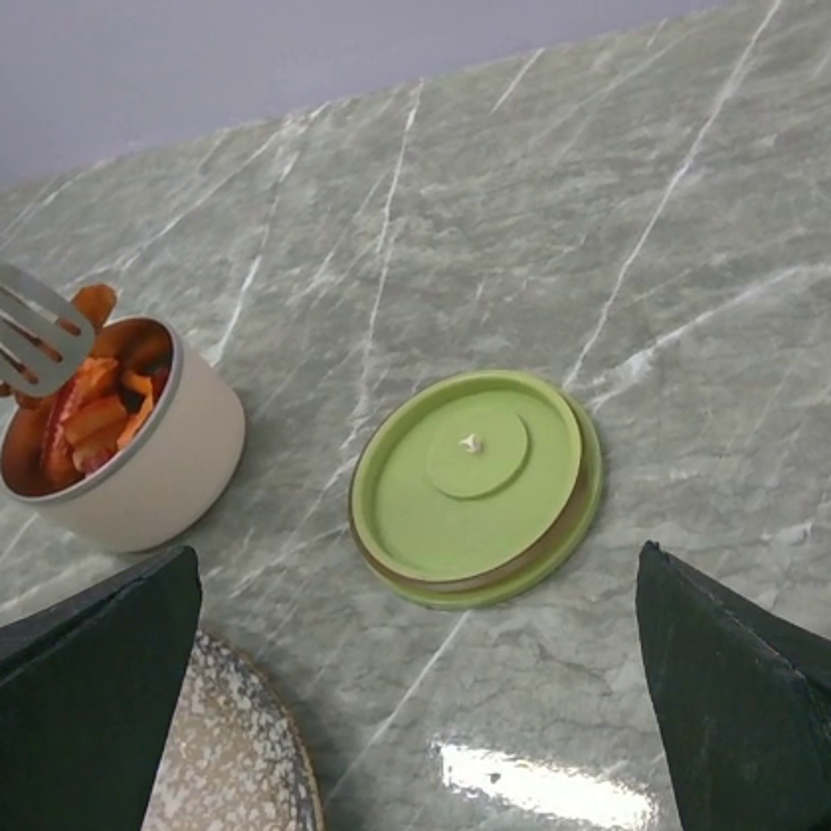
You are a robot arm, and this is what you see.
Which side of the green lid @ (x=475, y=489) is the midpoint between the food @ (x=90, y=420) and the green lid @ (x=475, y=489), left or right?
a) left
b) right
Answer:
a
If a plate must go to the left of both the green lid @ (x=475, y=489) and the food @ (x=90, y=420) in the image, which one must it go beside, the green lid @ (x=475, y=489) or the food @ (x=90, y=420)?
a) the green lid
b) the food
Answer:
b
